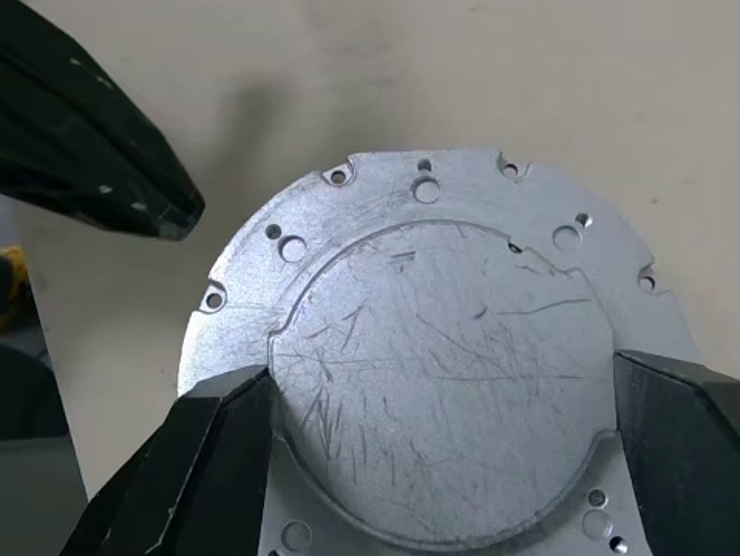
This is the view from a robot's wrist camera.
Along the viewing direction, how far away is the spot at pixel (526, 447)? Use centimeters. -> approximately 9 cm
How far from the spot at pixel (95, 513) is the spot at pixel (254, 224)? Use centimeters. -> approximately 6 cm
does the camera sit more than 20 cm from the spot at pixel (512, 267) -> no
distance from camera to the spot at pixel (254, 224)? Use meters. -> approximately 0.11 m
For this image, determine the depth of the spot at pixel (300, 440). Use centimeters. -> approximately 10 cm
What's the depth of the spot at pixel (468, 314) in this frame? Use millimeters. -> approximately 100 mm
